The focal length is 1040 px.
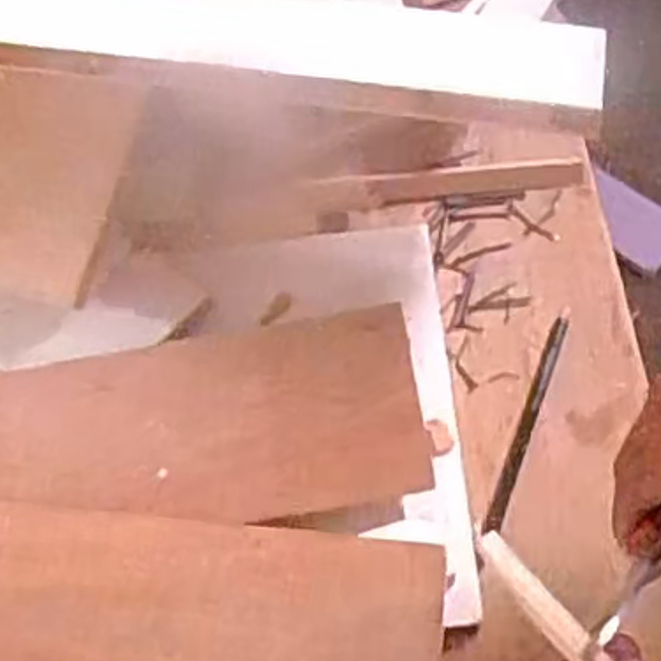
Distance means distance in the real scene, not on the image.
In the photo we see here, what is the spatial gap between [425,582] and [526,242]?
0.777 ft

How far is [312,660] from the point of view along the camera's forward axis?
53.7 centimetres

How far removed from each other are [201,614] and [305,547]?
0.198 ft

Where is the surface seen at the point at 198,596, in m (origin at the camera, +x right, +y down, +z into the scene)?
(-0.065, 0.132, 0.551)

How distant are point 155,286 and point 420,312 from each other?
0.165 m

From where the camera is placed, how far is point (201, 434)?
0.581 meters

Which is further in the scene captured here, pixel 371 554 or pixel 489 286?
pixel 489 286

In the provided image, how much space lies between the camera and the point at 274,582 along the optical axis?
1.814ft

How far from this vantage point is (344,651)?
0.538 meters

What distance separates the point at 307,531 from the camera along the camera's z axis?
56.3 centimetres

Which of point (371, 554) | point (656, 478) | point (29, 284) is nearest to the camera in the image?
point (656, 478)

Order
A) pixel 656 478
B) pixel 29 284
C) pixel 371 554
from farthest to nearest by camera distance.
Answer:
pixel 29 284 > pixel 371 554 > pixel 656 478

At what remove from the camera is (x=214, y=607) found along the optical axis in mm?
549

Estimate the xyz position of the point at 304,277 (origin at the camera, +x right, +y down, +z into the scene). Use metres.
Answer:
(-0.016, -0.035, 0.666)

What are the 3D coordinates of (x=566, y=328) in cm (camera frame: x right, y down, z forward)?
(14.7, -0.2, 63.9)

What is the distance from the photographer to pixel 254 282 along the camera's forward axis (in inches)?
26.00

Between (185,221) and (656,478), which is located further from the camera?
(185,221)

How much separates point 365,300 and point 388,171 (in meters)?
0.094

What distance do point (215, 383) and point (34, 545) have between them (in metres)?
0.122

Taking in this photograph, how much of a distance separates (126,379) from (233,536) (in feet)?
0.352

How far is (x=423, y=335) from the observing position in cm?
65.2

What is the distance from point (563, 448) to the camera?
60.6 cm
